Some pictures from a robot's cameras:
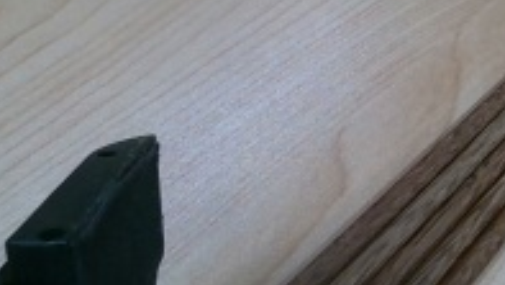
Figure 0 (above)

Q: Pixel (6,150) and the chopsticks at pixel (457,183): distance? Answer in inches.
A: 4.6
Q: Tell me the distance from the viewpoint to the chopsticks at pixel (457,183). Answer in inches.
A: 5.7
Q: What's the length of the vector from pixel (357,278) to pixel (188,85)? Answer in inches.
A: 2.7
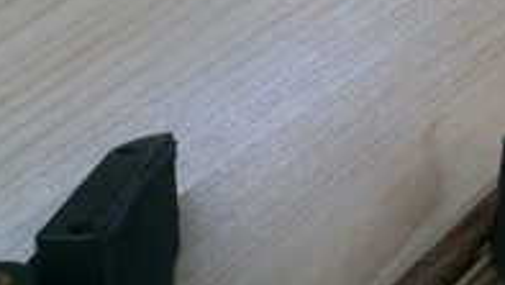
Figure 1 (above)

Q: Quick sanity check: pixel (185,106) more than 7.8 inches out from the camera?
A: Nope
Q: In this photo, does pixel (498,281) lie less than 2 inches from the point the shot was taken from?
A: Nope
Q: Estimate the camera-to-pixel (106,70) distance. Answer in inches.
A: 4.8
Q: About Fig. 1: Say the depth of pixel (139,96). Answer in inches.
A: 4.7
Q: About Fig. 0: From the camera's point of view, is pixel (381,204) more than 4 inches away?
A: Yep
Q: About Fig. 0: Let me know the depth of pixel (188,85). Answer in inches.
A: 6.2
